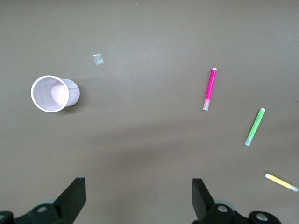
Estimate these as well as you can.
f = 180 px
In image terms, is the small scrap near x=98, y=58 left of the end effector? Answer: yes
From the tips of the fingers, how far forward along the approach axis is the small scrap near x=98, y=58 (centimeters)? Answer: 36.2 centimeters
